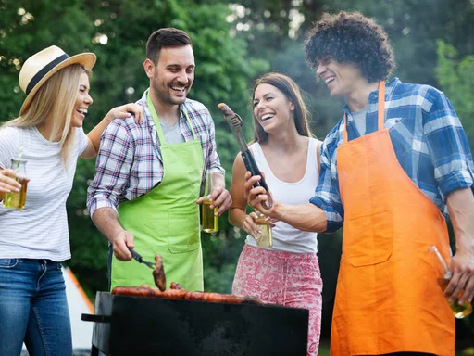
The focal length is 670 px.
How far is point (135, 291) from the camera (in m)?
2.832
